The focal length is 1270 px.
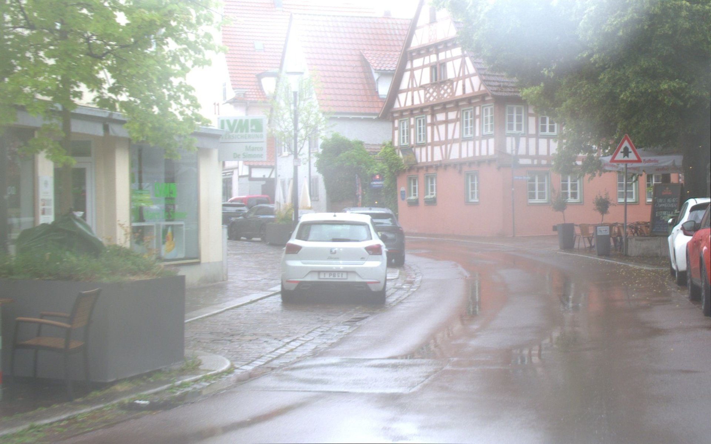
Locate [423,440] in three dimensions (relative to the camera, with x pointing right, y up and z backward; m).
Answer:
(0.46, -1.45, -8.30)

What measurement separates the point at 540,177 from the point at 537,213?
57.7 inches

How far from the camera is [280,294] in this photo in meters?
21.1

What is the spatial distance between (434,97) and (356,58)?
1300 cm

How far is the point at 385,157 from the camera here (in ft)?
200

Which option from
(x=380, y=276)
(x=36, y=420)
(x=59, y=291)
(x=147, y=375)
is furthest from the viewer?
(x=380, y=276)

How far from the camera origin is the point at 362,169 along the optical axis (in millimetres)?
60385

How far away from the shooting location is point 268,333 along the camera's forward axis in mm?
15488

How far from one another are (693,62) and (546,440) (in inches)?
785

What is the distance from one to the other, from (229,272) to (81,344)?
14.5m

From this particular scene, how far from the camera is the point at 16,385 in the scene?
9.98m

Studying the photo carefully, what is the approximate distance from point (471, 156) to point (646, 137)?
1807 centimetres

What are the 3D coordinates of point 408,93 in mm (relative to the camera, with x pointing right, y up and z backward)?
(2425, 5423, -55731)

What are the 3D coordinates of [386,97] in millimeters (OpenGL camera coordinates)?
(1710, 6091, -64961)

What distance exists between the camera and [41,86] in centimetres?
1035

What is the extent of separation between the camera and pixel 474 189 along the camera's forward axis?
168ft

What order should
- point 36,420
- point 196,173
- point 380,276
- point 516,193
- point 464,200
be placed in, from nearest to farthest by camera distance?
1. point 36,420
2. point 380,276
3. point 196,173
4. point 516,193
5. point 464,200

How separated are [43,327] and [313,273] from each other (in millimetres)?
9367

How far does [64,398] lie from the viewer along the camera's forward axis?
10.2 meters

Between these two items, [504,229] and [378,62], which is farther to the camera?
[378,62]

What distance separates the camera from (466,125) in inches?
2029

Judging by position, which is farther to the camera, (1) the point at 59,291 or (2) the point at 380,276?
(2) the point at 380,276

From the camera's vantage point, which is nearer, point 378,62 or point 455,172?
point 455,172
